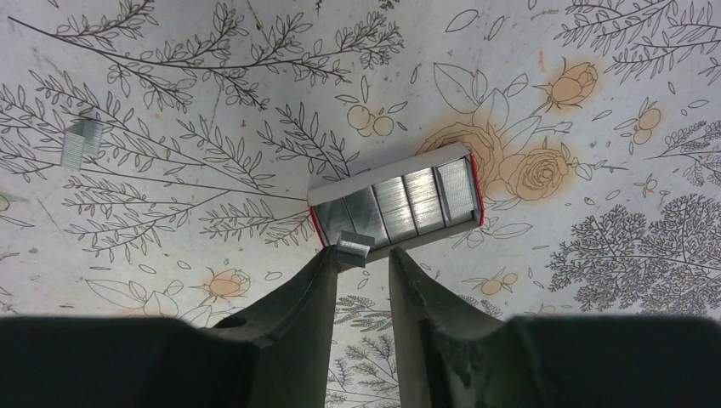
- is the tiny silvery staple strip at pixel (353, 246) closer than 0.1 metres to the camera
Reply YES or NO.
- NO
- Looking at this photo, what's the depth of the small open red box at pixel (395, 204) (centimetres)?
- 15.6 centimetres
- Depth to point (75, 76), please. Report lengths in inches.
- 4.7 inches
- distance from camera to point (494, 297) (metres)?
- 0.203 metres
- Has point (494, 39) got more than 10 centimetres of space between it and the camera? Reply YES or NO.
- YES
